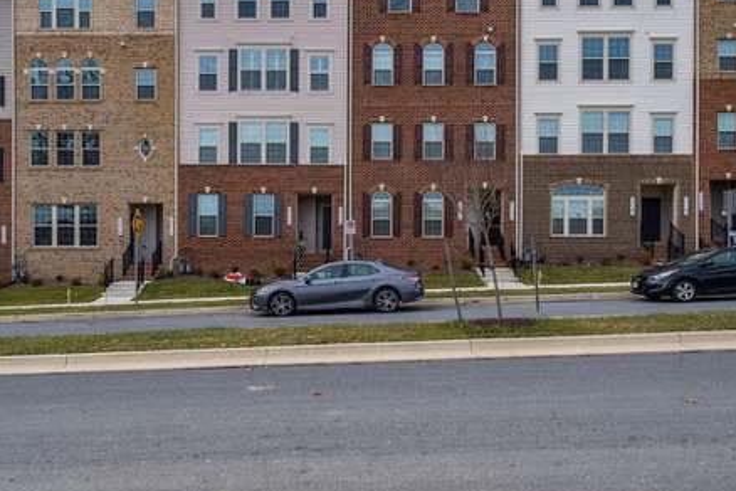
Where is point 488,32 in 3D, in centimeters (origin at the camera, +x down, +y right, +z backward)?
(-899, 506, -2769)

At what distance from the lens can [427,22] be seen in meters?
27.7

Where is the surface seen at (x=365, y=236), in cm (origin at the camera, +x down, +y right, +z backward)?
(-40, -12, -2792)

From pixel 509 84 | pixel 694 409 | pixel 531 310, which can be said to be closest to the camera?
pixel 694 409

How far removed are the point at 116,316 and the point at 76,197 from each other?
11816 mm

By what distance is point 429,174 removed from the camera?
91.0ft

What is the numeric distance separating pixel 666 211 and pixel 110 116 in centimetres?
2442

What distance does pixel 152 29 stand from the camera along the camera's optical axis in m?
28.0

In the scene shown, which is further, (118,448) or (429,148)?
(429,148)

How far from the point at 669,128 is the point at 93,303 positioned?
77.7ft

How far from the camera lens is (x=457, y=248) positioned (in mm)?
27739

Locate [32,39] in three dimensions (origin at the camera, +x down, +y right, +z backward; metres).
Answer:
(-8.90, -14.49, -28.02)

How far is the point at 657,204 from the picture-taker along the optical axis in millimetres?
29040

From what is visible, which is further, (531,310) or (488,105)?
(488,105)

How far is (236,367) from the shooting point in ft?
33.1

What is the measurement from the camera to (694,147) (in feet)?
90.5

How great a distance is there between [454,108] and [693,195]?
10.6 meters

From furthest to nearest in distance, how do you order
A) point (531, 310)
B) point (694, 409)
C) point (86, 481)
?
point (531, 310)
point (694, 409)
point (86, 481)

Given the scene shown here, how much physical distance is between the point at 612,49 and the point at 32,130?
2504 centimetres

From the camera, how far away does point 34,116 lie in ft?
92.0

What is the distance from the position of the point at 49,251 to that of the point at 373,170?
14.4 meters

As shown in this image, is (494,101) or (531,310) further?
(494,101)

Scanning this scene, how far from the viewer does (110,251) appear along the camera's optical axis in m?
28.0
